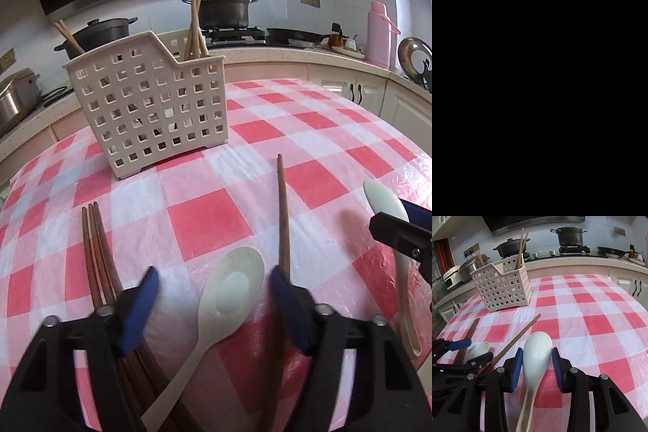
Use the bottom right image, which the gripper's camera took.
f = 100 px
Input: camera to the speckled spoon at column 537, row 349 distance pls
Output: 4.5 inches
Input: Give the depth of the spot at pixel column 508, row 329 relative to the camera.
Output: 8.9 inches
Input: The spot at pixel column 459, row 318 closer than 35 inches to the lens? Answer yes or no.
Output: yes
